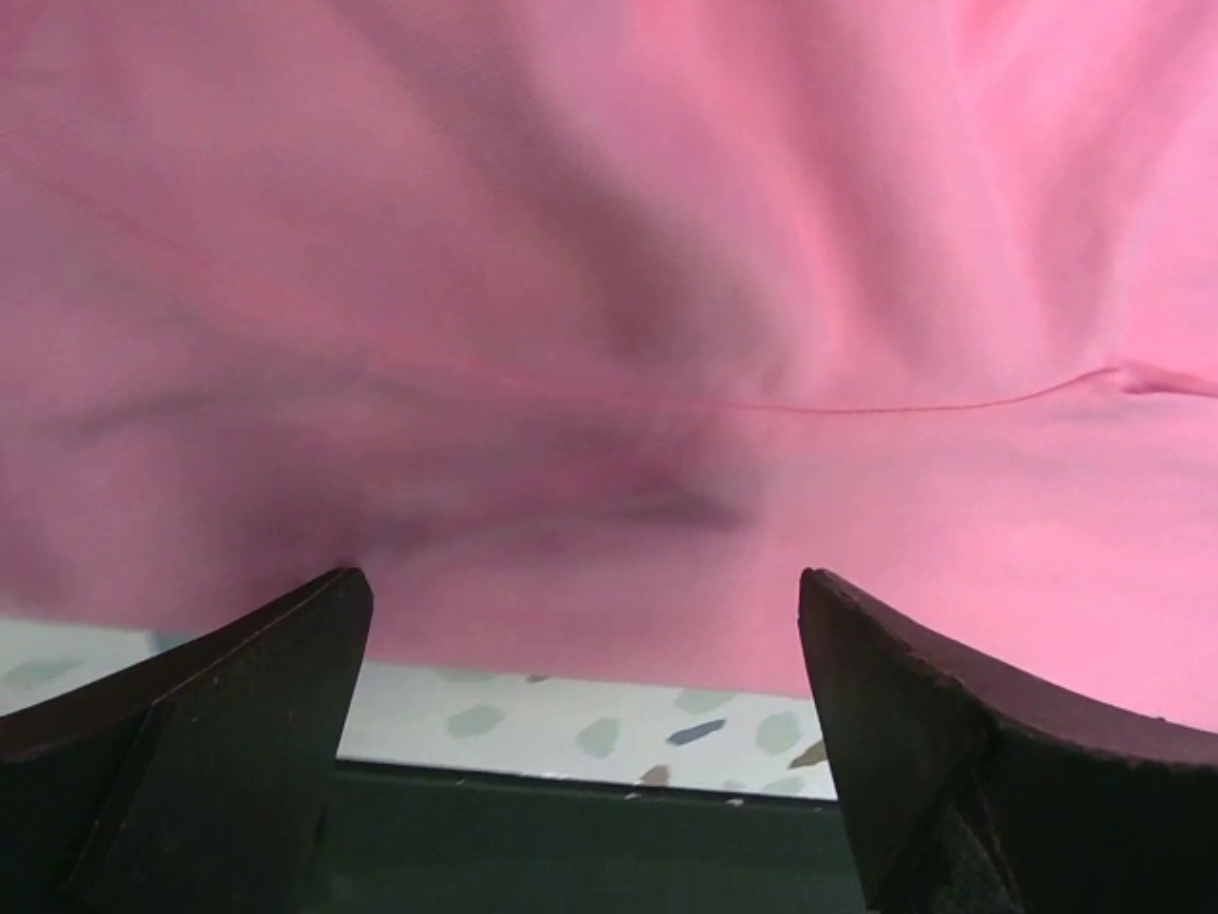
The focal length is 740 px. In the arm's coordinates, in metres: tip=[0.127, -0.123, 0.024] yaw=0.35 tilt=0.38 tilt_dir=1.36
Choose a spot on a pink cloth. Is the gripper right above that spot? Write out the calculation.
Pink cloth: at (585, 318)
Spot straight below the gripper: (567, 538)
Offset right in the picture ≈ 0.004 m
Offset up in the picture ≈ 0.050 m
Picture right, in the arm's axes = (cos(yaw), sin(yaw)) = (cos(0.35), sin(0.35)) = (0.939, 0.343)
Picture up, in the arm's axes = (-sin(yaw), cos(yaw)) = (-0.343, 0.939)
Move = offset right × picture right + offset up × picture up = 0.004 × (0.939, 0.343) + 0.050 × (-0.343, 0.939) = (-0.013, 0.048) m
New position = tip + move = (0.127, -0.123) + (-0.013, 0.048) = (0.114, -0.075) m
Distance to move = √((-0.013)² + 0.048²) = 0.050 m
Lined up (within 0.02 m)? 0.050 ≥ 0.02, so no
